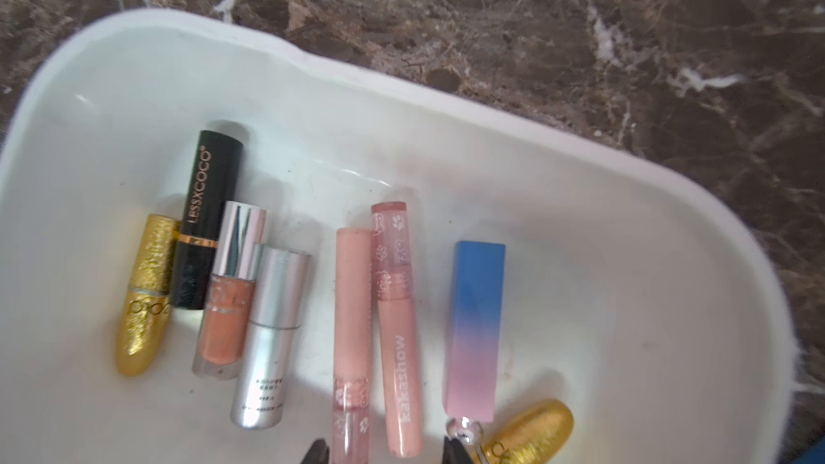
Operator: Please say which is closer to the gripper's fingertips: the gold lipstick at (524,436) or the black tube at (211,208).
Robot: The gold lipstick
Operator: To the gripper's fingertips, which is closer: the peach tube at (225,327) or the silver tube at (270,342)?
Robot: The silver tube
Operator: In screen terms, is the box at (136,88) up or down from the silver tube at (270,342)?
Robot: Up
